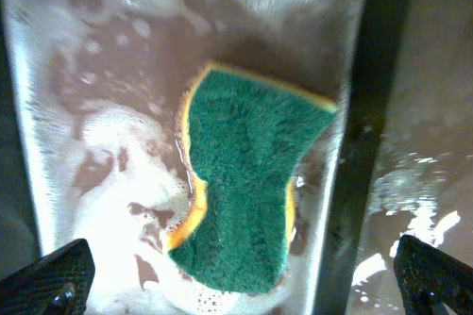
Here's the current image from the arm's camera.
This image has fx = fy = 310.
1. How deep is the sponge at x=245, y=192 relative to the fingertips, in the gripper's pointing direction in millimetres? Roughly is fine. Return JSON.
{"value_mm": 57}
